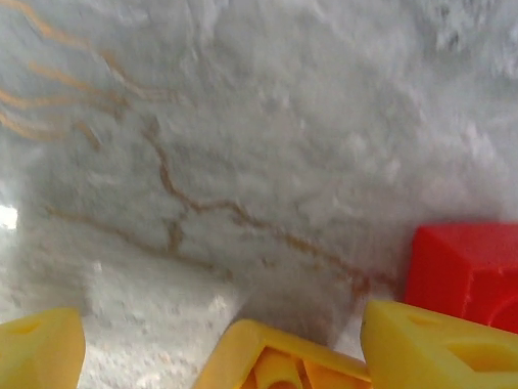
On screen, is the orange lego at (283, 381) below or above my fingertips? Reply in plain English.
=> In the picture, the orange lego at (283, 381) is below the fingertips.
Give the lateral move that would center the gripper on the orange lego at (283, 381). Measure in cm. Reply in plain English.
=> Approximately 1.4 centimeters to the right.
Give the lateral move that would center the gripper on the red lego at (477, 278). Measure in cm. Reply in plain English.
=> Approximately 5.1 centimeters to the right.
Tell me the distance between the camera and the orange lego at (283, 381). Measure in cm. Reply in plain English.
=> It's 9.3 centimeters away.
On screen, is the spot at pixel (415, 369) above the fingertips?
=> No.
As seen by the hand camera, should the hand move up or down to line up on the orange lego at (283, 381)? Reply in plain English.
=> It's down.
